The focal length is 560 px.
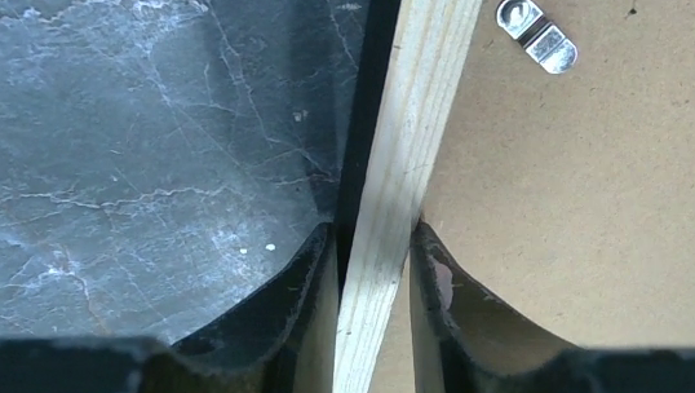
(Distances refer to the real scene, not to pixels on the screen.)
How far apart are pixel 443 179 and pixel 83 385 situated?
12.0cm

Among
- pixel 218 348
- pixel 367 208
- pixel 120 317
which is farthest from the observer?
pixel 120 317

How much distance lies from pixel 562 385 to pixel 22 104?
121 millimetres

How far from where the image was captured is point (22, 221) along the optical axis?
14.0 centimetres

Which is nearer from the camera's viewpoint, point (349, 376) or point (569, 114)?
point (569, 114)

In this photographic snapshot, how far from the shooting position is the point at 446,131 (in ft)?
0.445

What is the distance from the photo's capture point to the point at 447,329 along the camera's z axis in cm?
8.0

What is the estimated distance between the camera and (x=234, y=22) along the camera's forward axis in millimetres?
113

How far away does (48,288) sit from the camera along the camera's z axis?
157mm

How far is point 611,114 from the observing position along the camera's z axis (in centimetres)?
13.8

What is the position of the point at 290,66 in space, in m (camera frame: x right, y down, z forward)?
(-0.012, -0.028, 0.122)

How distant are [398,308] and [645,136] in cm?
9.0

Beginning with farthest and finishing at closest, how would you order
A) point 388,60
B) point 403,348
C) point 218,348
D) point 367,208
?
1. point 403,348
2. point 367,208
3. point 388,60
4. point 218,348

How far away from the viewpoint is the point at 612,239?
0.172m

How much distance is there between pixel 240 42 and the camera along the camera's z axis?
116 mm

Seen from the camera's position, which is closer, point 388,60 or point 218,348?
point 218,348

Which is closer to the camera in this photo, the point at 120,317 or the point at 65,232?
the point at 65,232

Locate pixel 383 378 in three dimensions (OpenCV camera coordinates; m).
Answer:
(0.013, 0.066, 0.206)

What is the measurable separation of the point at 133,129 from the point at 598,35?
0.107 meters

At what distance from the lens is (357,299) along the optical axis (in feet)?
0.493

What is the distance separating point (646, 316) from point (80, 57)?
0.201m

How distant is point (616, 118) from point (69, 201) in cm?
13.8

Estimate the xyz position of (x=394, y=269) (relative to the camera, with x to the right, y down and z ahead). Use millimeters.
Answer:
(13, 19, 147)
